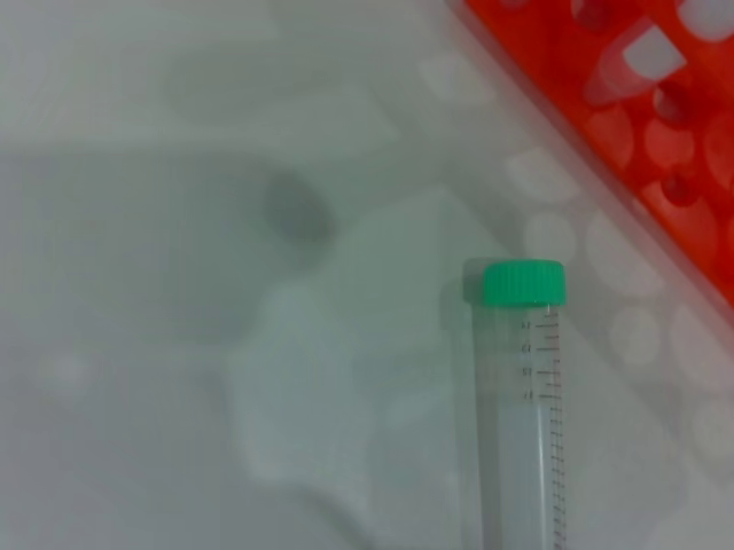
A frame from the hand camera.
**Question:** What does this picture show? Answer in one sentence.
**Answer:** A clear plastic tube with a green screw cap and printed markings lies on a pale surface, near a red rack with holes in the upper corner.

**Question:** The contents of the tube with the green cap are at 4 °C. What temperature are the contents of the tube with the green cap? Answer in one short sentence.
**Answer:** The contents are at 4 °C.

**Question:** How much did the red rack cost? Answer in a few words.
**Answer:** The photo can't show that.

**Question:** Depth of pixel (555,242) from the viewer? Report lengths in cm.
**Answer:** About 19.5 centimeters.

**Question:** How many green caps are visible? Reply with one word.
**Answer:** One

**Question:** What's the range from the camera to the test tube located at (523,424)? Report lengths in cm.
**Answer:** About 18.3 centimeters.

